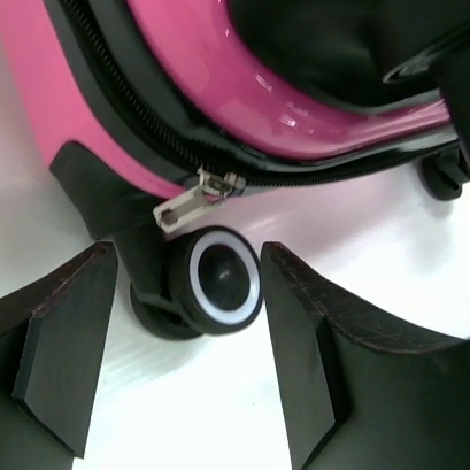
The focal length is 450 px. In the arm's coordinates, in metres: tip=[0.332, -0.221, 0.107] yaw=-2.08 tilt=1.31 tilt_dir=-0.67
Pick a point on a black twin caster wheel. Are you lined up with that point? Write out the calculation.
Black twin caster wheel: pixel (213, 289)
Going straight down, the gripper lands at: (93, 293)
Error right in the image ~ 0.044 m
Error up in the image ~ -0.001 m
Image right, in the arm's axes = (cos(yaw), sin(yaw)) = (cos(-2.08), sin(-2.08)) = (-0.487, -0.873)
Image up, in the arm's axes = (-sin(yaw), cos(yaw)) = (0.873, -0.487)
Move = error right * image right + error up * image up = 0.044 * (-0.487, -0.873) + (-0.001) * (0.873, -0.487) = (-0.022, -0.038) m
New position = tip + move = (0.332, -0.221) + (-0.022, -0.038) = (0.310, -0.259) m
Distance to move = sqrt((-0.022)**2 + (-0.038)**2) = 0.044 m
Lined up (within 0.02 m)? 0.044 >= 0.02, so no
